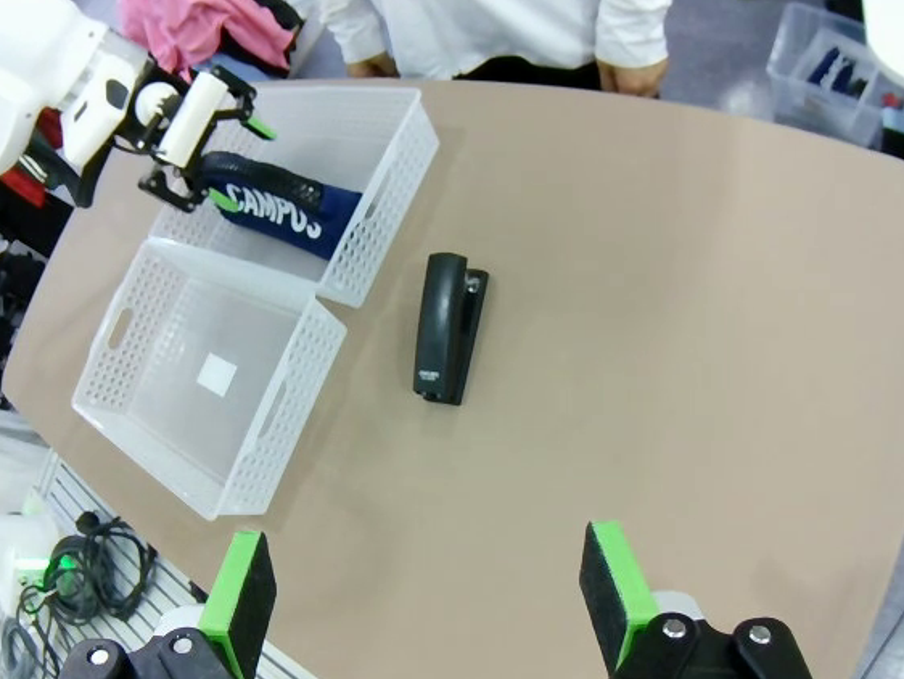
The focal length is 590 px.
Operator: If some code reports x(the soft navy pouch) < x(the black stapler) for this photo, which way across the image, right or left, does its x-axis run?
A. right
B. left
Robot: A
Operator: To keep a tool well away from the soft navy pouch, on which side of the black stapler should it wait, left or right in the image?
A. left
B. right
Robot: B
